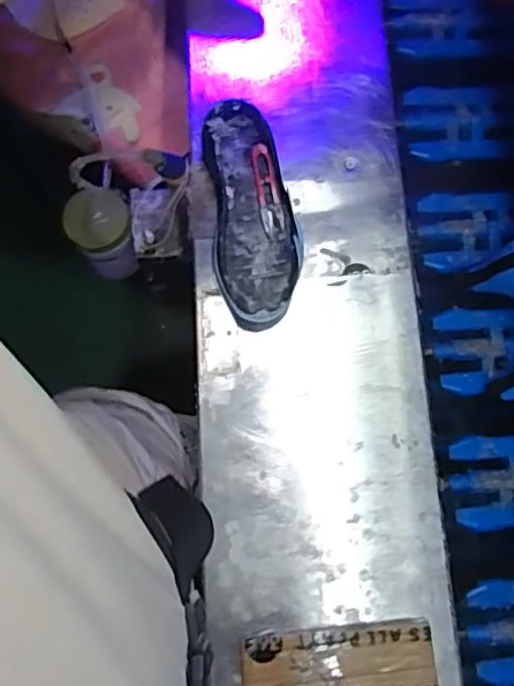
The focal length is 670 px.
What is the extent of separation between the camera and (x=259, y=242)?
28.15 inches

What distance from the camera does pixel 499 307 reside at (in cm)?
75.6

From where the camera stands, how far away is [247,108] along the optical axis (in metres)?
0.715

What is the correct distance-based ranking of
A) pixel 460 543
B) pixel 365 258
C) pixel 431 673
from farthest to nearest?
1. pixel 460 543
2. pixel 365 258
3. pixel 431 673

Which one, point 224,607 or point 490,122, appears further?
point 490,122

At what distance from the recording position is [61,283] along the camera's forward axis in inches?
60.73

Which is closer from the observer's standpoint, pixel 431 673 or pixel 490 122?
pixel 431 673

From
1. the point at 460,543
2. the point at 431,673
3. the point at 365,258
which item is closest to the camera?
the point at 431,673

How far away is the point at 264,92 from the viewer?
0.761 meters

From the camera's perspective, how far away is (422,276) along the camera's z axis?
2.504ft

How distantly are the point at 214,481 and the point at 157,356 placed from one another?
0.936 metres

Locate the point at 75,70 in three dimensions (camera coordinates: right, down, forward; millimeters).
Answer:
(-252, -379, 914)

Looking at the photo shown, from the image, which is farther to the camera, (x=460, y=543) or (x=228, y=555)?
(x=460, y=543)

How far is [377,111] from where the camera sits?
0.767 metres

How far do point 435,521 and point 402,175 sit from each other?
383 mm

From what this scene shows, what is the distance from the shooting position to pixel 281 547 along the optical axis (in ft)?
2.210

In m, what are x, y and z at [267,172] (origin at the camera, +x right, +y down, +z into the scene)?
(0.012, -0.188, 0.721)

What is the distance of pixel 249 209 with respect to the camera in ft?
2.355

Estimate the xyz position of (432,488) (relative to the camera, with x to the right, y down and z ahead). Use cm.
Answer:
(17.7, 14.5, 67.9)

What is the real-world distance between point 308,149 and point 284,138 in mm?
30

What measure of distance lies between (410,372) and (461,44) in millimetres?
437

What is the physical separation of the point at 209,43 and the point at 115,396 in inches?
16.93

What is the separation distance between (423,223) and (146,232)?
0.320 m
